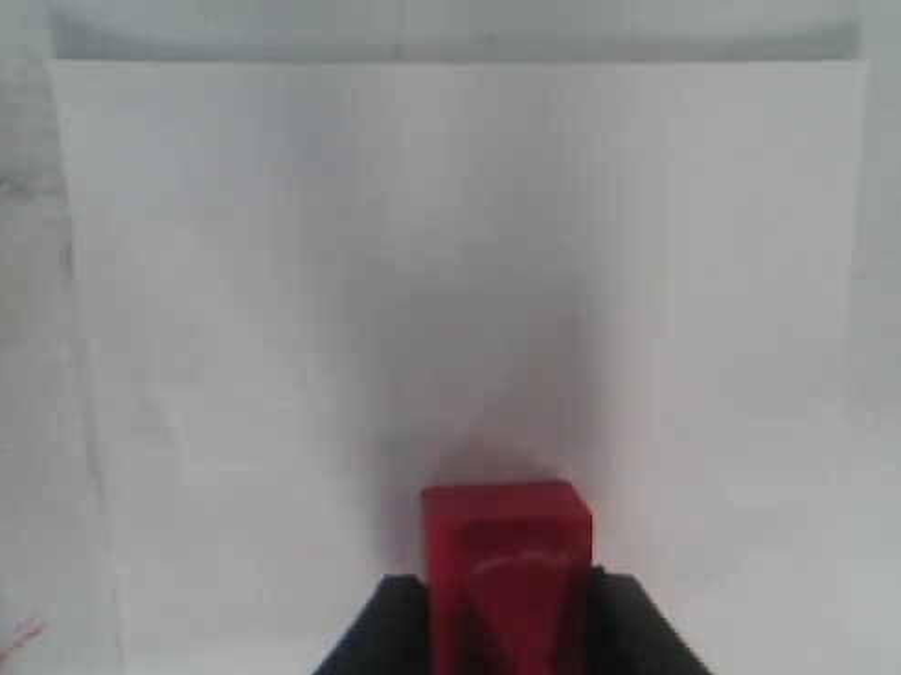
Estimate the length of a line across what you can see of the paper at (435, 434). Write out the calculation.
Physical span ≈ 10.1 cm
Edge pixels: (96, 434), (837, 434)
Apparent span = 837 − 96 = 741 px
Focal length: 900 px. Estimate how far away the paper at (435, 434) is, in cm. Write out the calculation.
Depth = focal length × physical span ÷ apparent span = 900 × 10.1 ÷ 741 = 12.3 cm
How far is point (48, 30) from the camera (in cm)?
10.7
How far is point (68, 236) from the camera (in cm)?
11.2
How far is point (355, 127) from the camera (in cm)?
11.4
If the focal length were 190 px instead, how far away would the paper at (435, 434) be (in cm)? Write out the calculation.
Depth = focal length × physical span ÷ apparent span = 190 × 10.1 ÷ 741 = 2.6 cm
